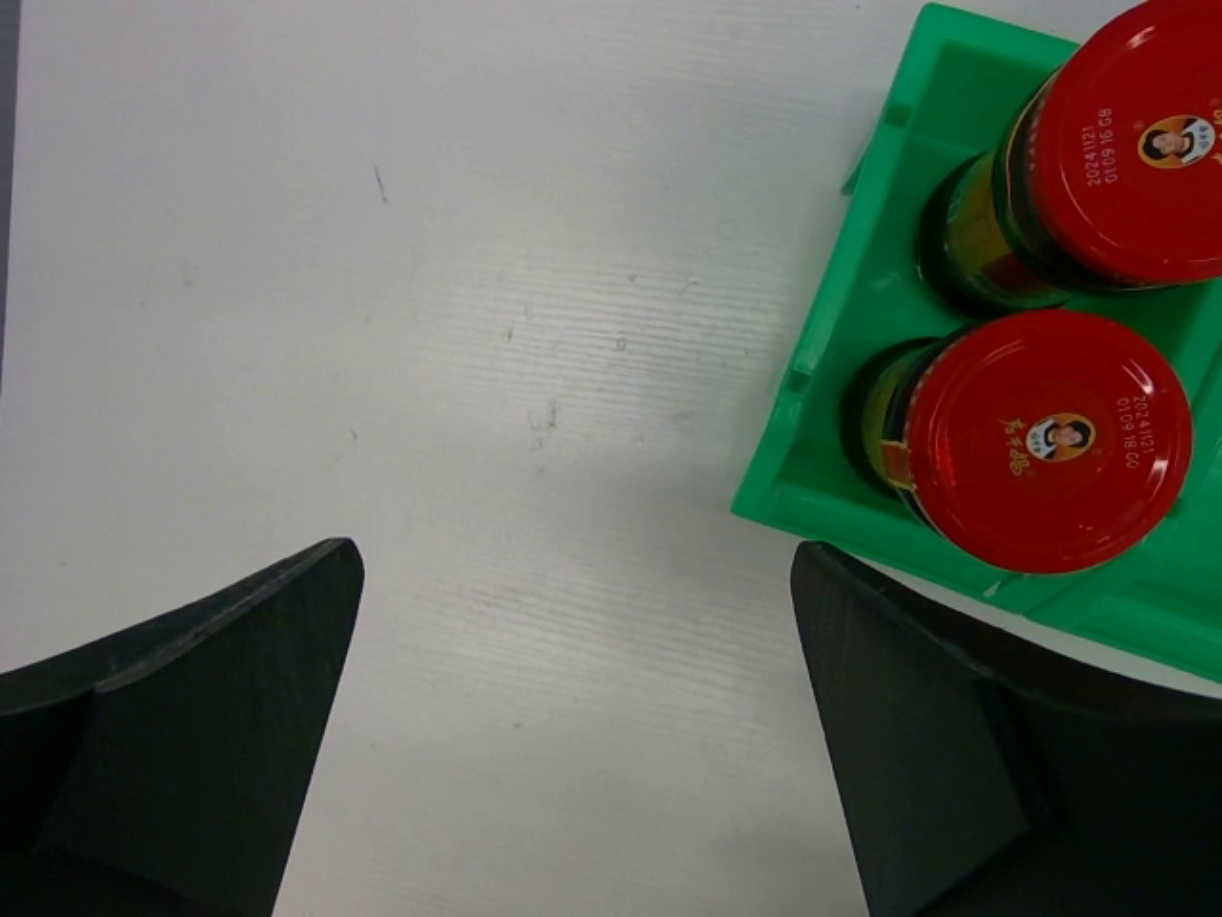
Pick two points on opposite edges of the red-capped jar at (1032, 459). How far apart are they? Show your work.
True size ≈ 6.4 cm
Endpoints: (994, 321), (1063, 571)
Size in the image = sqrt((1063 - 994)^2 + (571 - 321)^2) = 259 px
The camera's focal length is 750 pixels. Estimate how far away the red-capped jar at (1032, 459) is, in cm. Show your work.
Distance from the camera = focal length * true size / size in the image = 750 * 6.4 / 259 = 18.5 cm
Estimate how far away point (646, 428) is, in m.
0.33
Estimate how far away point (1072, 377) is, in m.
0.18
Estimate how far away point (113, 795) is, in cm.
7.4
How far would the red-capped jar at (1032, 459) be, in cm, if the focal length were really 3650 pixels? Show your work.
Distance from the camera = focal length * true size / size in the image = 3650 * 6.4 / 259 = 90.2 cm
